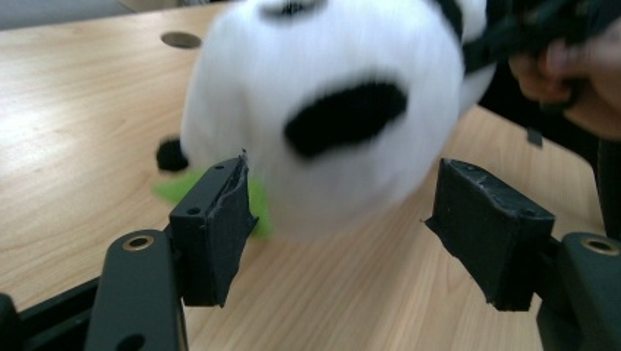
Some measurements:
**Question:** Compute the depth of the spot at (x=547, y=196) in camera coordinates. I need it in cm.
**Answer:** 35 cm

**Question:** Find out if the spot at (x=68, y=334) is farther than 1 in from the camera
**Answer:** yes

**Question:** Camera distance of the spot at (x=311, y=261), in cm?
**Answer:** 21 cm

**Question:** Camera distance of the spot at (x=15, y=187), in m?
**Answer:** 0.20 m

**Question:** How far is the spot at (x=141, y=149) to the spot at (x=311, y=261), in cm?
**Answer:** 16 cm

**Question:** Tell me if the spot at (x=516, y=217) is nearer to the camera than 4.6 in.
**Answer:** yes

